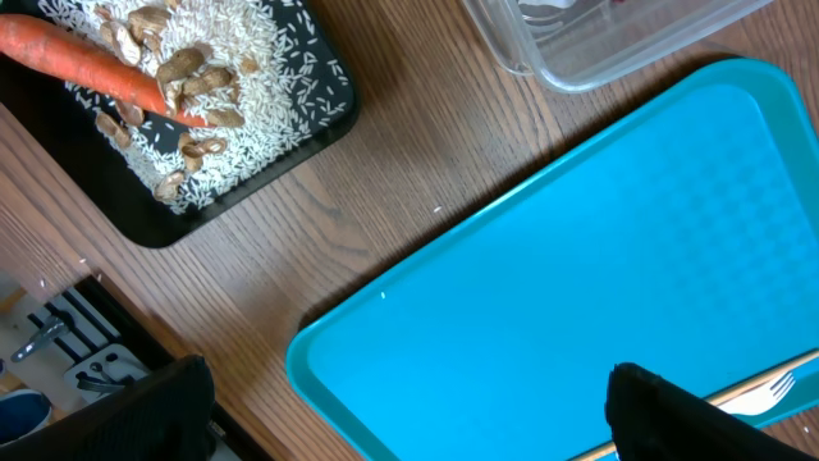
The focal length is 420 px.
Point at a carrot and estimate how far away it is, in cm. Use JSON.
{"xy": [35, 42], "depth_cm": 24.4}
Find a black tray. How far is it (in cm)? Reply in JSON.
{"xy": [35, 96], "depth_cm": 27.3}
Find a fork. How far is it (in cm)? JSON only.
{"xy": [760, 398], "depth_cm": 35.0}
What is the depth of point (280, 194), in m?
0.30
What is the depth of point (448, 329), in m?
0.34
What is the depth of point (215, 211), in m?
0.30
